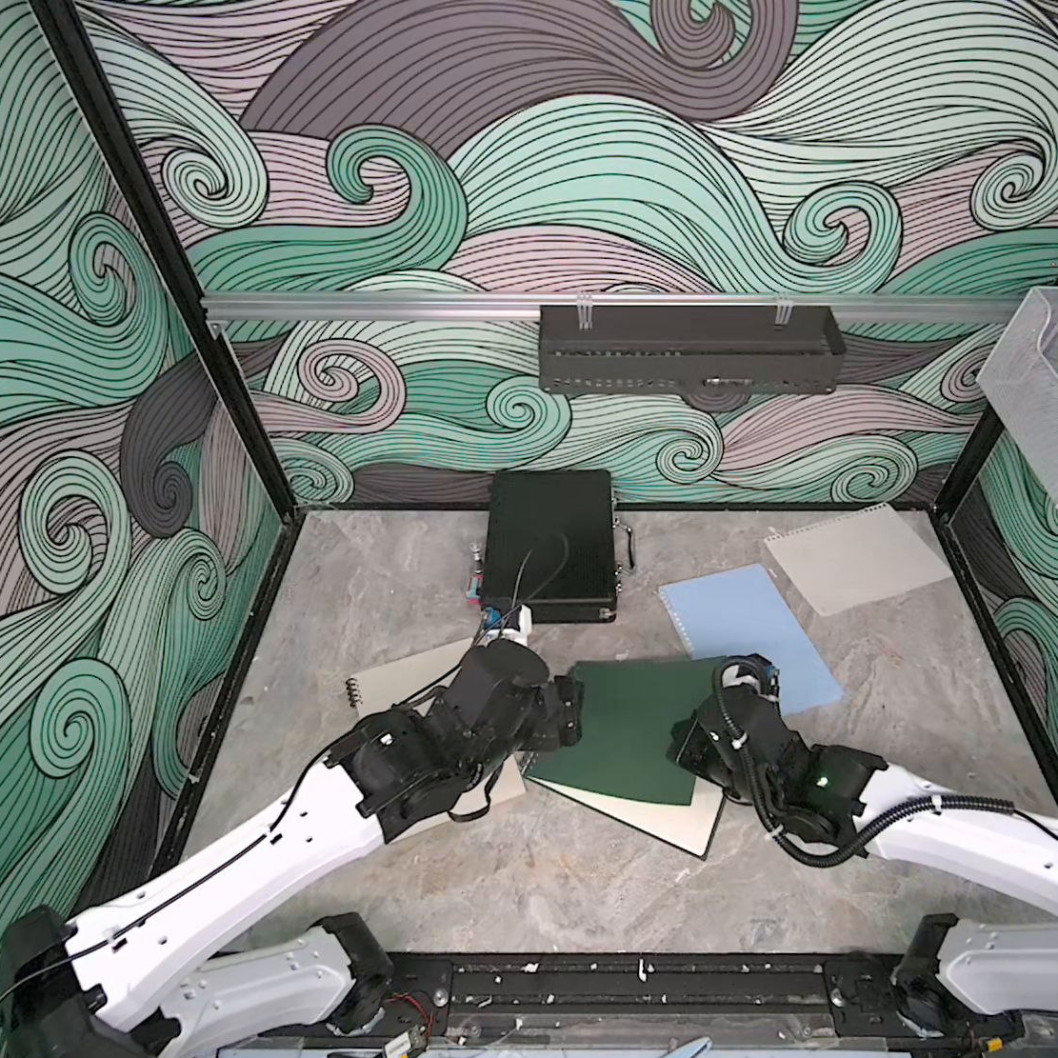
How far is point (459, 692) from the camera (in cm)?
54.1
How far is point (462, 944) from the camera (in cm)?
78.8
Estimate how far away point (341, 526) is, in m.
1.216
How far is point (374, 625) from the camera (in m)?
1.083
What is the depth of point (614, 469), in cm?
122.0
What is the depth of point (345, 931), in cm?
66.2
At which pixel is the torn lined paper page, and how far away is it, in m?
(864, 556), 1.168 m
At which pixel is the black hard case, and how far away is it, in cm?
(552, 534), 114.1 cm
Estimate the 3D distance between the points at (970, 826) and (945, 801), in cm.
2.8
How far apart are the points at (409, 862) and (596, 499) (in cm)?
63.7
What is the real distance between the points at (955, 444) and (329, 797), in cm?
112.7
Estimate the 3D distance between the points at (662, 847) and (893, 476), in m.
0.786
